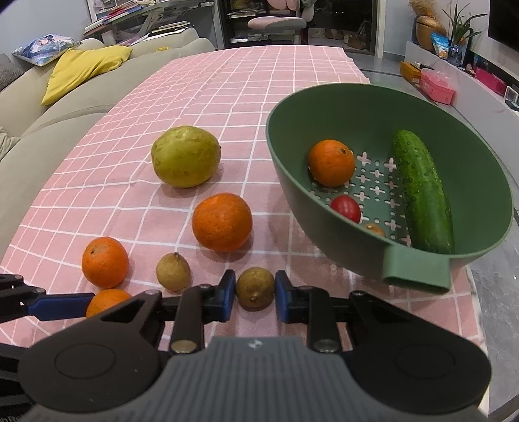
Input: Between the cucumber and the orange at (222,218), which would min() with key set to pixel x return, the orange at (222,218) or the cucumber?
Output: the orange
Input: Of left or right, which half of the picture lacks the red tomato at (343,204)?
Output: left
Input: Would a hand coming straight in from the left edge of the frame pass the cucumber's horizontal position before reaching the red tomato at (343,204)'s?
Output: no
